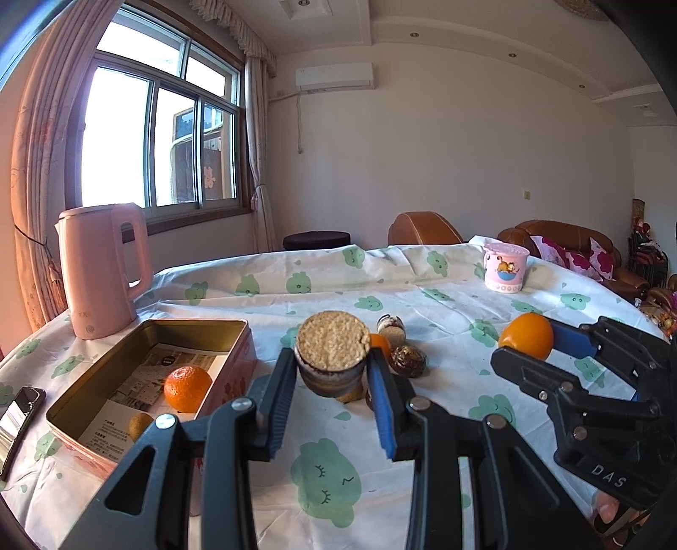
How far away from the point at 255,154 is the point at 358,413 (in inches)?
94.88

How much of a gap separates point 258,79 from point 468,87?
7.163 ft

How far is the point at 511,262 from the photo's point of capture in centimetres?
40.4

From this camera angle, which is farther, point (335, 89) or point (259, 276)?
point (335, 89)

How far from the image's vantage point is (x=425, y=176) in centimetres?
230.3

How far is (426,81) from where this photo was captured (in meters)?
1.915

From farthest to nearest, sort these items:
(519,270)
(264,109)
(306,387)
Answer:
(264,109) > (519,270) > (306,387)

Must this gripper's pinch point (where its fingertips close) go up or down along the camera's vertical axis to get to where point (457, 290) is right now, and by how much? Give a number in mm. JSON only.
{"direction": "up", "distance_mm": 33}

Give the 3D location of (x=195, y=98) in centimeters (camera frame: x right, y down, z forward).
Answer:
(-103.5, -145.5, 136.2)

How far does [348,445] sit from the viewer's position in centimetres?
16.5

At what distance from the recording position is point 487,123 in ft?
6.432

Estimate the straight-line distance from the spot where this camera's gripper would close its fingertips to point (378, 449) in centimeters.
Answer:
9.2

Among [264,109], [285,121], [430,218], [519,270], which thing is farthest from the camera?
[285,121]

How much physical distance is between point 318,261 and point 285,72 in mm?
2846

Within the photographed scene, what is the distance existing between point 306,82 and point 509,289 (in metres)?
2.703

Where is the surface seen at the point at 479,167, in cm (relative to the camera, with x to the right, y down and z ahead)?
(154.1, -127.3, 215.8)

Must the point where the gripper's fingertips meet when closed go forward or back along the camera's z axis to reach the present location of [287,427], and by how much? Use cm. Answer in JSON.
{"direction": "forward", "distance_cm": 5.2}

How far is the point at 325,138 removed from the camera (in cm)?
231.2

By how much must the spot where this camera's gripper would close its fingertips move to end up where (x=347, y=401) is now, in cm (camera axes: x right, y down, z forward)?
(1.4, 6.2, 7.9)

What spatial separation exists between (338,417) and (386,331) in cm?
11.8

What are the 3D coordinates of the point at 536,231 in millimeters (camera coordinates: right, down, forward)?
(2113, -600, 1998)

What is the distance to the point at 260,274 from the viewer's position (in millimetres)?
458

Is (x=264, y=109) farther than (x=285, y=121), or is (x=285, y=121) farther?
(x=285, y=121)

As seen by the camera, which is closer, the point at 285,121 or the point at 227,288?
the point at 227,288

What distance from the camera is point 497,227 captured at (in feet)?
7.648

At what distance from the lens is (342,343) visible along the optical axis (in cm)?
10.9

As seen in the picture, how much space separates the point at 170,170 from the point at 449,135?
2.530m
